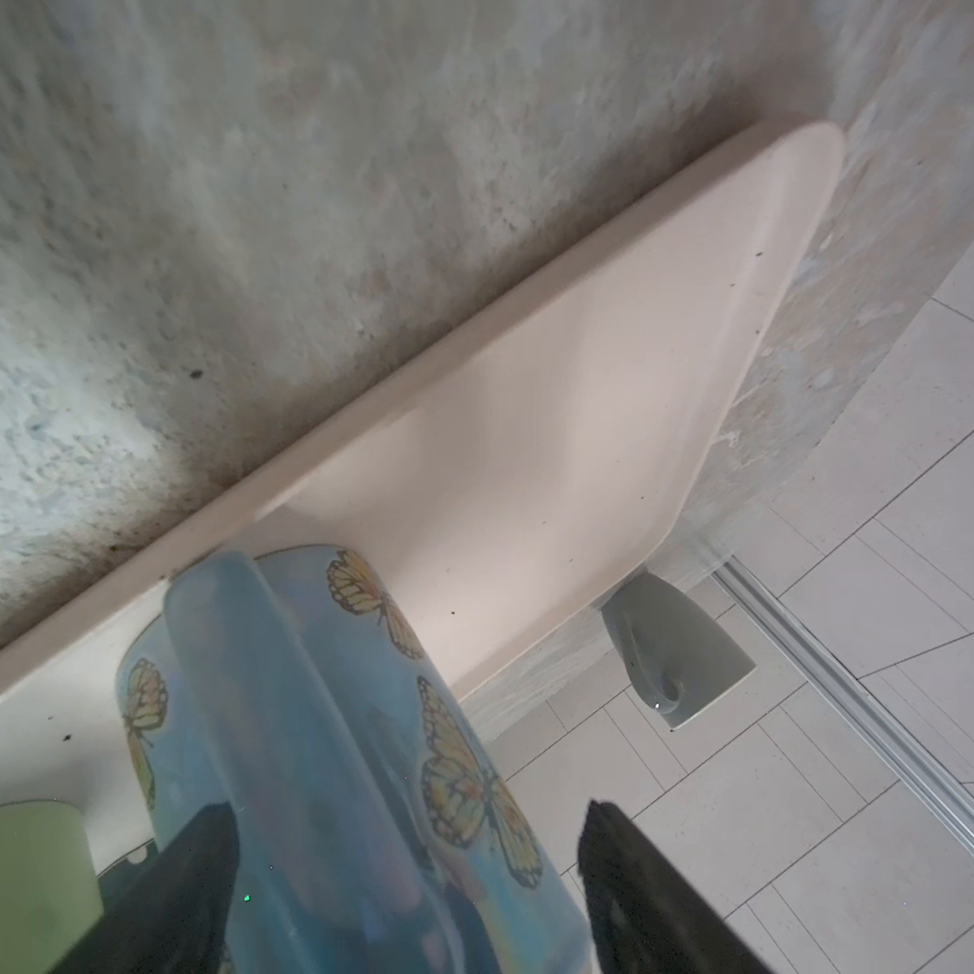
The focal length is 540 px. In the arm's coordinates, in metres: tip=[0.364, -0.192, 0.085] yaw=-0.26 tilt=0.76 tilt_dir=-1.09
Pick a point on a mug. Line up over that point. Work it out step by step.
Mug: pixel (334, 760)
Going straight down, the gripper lands at: (406, 833)
Error right in the image ~ -0.004 m
Error up in the image ~ 0.001 m
Image right, in the arm's axes = (cos(yaw), sin(yaw)) = (cos(-0.26), sin(-0.26)) = (0.966, -0.257)
Image up, in the arm's axes = (-sin(yaw), cos(yaw)) = (0.257, 0.966)
Move = error right * image right + error up * image up = -0.004 * (0.966, -0.257) + 0.001 * (0.257, 0.966) = (-0.004, 0.002) m
Goal = tip + move = (0.364, -0.192) + (-0.004, 0.002) = (0.360, -0.190) m
Length of the move = sqrt((-0.004)**2 + 0.002**2) = 0.004 m
Lined up to begin with (within 0.02 m)? 0.004 < 0.02, so yes
